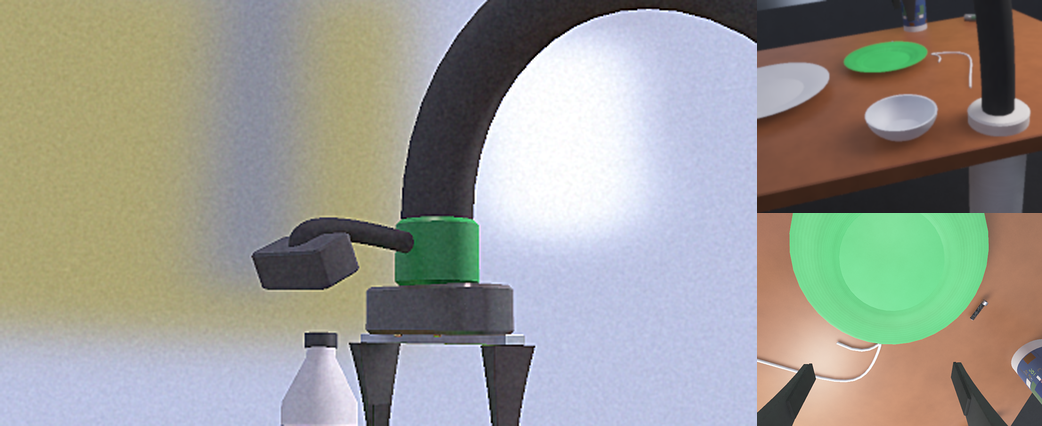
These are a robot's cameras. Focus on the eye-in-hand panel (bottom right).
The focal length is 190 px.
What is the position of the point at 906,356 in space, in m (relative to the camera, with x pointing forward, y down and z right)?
(0.271, 0.052, 0.010)

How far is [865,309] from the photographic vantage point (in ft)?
0.727

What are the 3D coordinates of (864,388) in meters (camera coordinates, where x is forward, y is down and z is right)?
(0.298, 0.107, -0.054)

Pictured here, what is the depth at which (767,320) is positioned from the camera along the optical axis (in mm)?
228

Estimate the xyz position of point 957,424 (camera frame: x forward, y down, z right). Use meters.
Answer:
(0.369, 0.204, 0.111)

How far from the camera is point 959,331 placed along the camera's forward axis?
10.03 inches

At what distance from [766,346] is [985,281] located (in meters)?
0.282

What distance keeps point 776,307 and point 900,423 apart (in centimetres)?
28.3

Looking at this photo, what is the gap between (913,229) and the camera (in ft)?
0.602

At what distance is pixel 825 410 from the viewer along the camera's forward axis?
318mm

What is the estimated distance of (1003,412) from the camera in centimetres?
35.9

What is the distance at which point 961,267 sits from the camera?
7.86 inches

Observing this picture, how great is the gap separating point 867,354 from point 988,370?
18.9cm

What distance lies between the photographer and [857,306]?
21.8 cm

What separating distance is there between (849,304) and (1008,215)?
0.189 m

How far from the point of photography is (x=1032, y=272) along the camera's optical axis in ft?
0.717

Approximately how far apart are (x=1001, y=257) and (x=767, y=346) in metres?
0.301

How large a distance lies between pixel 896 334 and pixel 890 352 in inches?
1.69

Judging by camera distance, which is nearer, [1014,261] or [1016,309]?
[1014,261]
